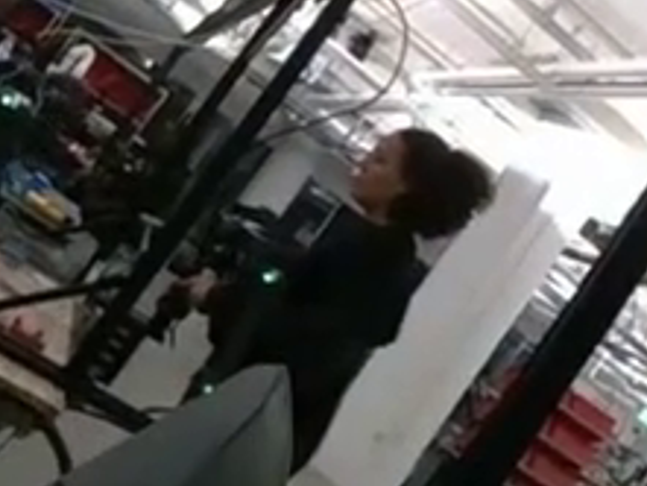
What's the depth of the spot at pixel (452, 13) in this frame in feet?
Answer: 17.4 feet.
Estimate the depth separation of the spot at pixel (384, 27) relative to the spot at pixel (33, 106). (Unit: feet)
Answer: 10.3 feet.
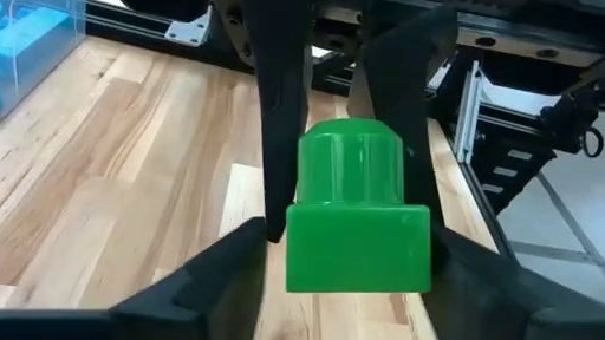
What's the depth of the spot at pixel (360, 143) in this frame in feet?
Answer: 0.3 feet.
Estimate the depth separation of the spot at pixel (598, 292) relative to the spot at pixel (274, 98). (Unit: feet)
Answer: 5.1 feet.
